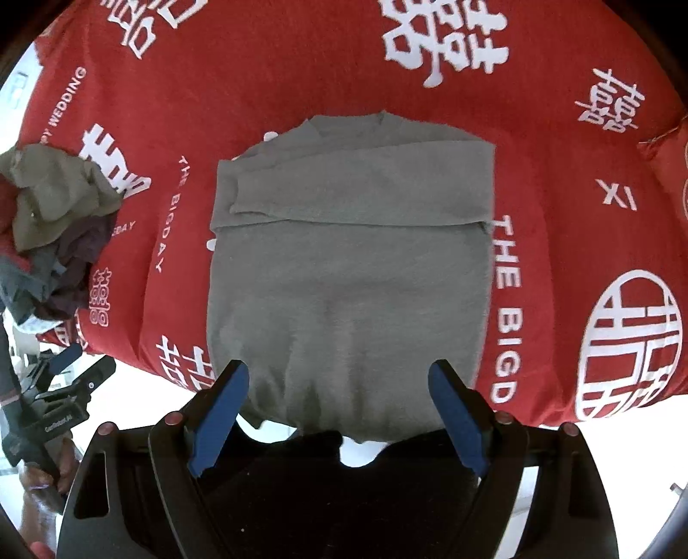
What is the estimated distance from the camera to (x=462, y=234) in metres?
0.300

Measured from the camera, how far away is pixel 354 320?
1.046ft

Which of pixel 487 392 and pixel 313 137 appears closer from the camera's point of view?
pixel 487 392

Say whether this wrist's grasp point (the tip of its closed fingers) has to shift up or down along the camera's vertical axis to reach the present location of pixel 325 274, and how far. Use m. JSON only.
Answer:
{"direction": "up", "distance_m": 0.061}

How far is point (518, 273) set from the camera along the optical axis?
28.6 centimetres

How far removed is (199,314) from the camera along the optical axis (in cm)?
41.5

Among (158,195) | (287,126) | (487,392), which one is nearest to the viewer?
(487,392)

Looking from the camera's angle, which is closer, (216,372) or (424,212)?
(424,212)

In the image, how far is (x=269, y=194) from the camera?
1.245 feet

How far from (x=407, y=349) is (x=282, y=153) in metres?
0.366

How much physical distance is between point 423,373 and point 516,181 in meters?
0.314

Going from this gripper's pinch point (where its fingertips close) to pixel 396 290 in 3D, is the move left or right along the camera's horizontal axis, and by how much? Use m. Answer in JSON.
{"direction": "right", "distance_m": 0.070}

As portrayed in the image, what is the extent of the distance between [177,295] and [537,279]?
0.601m

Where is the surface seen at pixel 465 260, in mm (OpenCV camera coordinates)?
(155, -39, 294)

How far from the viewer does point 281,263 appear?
1.195ft

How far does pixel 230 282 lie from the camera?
0.387m

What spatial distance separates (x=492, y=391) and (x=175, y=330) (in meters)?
0.538

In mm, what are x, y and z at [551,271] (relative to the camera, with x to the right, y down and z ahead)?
(305, -32, 287)

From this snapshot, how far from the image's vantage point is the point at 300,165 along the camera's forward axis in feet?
1.231

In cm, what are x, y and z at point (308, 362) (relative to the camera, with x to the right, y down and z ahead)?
(-3.7, 8.9, 32.9)

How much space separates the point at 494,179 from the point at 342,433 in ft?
1.419

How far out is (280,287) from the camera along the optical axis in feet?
1.171

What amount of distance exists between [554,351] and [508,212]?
0.677 ft

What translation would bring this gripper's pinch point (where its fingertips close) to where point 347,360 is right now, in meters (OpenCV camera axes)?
(0.011, 0.047, 0.191)

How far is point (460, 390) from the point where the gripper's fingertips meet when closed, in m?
0.061

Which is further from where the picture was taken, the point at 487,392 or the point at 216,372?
the point at 216,372

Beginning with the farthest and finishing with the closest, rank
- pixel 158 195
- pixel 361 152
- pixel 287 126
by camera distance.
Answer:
pixel 158 195 → pixel 287 126 → pixel 361 152
